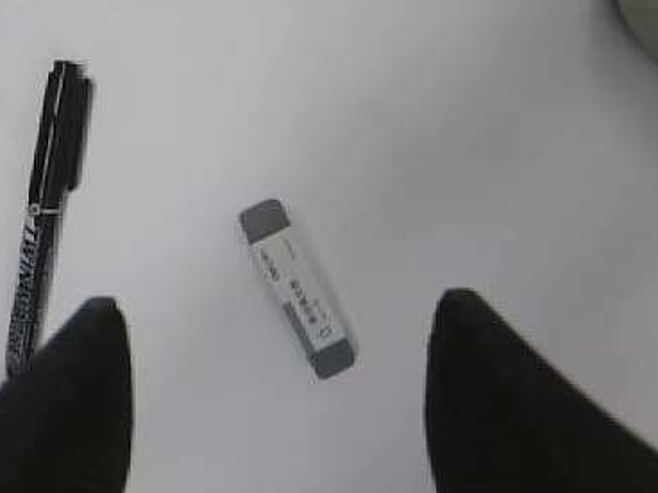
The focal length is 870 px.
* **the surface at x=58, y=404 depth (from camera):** 9 cm
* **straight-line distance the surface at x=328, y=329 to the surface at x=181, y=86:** 10 cm
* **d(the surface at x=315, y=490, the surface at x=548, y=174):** 14 cm
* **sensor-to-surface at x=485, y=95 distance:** 30 cm
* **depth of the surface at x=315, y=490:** 33 cm
